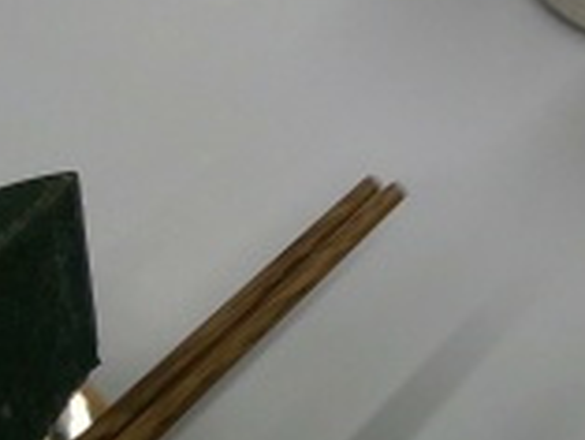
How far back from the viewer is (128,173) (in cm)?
26.1

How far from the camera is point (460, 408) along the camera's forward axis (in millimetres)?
212

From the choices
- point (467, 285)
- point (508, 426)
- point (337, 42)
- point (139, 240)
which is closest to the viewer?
point (508, 426)

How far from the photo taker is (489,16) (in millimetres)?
273

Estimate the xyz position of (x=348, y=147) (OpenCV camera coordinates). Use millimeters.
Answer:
(18, -23, 255)

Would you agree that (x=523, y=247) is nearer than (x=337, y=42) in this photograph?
Yes

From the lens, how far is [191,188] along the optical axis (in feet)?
0.839

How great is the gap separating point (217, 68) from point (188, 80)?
1.1 cm

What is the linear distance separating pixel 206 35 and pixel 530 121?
4.58 inches

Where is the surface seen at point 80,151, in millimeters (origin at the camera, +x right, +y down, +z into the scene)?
(-66, -23, 268)

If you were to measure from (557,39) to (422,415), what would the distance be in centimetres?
13.6

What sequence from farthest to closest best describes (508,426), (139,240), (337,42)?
1. (337,42)
2. (139,240)
3. (508,426)

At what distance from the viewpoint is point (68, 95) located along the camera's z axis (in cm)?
28.0

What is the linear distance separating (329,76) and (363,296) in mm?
80

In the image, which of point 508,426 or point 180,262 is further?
point 180,262

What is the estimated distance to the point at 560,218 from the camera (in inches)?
9.17

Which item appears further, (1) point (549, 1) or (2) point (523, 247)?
(1) point (549, 1)

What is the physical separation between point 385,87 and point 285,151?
0.040 m

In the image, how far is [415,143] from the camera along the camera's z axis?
0.253m

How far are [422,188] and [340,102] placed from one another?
1.66 inches

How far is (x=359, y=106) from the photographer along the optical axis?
0.262 meters

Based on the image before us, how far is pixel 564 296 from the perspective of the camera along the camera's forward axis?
0.222 meters

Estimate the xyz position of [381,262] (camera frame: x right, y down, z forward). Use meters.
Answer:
(0.027, 0.012, 0.235)
